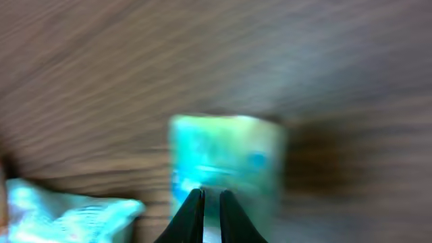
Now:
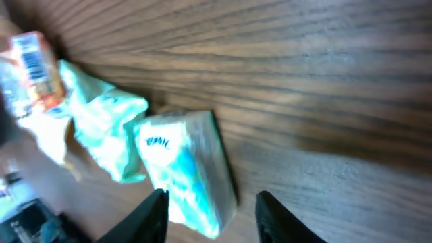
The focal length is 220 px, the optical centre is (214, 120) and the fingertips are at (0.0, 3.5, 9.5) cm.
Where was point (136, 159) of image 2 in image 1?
out of view
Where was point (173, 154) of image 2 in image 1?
out of view
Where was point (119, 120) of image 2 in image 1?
[100, 231]
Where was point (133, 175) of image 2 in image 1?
out of view
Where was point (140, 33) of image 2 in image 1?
[122, 136]
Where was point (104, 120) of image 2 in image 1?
[79, 238]
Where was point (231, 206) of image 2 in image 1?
out of view
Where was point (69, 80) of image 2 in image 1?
[23, 201]
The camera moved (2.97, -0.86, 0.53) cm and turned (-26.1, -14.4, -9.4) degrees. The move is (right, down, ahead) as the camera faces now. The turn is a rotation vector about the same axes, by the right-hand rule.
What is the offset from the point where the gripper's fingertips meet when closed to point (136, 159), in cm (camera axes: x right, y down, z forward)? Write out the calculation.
Match in image 1: out of view, so can't triangulate
Estimated depth ≈ 16.1 cm
Right of the camera = (x − centre x) × depth / focal length = (136 − 214) × 16.1 / 220 = -5.7 cm
Down from the camera = (y − centre y) × depth / focal length = (159 − 120) × 16.1 / 220 = 2.9 cm
Offset = (right, down, depth) − fingertips = (-5.7, 2.9, 16.1) − (0.0, 3.5, 9.5) = (-5.7, -0.6, 6.6) cm
If I closed now, would that point be between the fingertips? no
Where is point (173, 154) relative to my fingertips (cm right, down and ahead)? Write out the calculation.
Match in image 1: out of view, so can't triangulate
Estimated depth ≈ 11.9 cm
Right of the camera = (x − centre x) × depth / focal length = (173 − 214) × 11.9 / 220 = -2.2 cm
Down from the camera = (y − centre y) × depth / focal length = (154 − 120) × 11.9 / 220 = 1.8 cm
Offset = (right, down, depth) − fingertips = (-2.2, 1.8, 11.9) − (0.0, 3.5, 9.5) = (-2.2, -1.7, 2.4) cm
If I closed now, would that point be between the fingertips? no
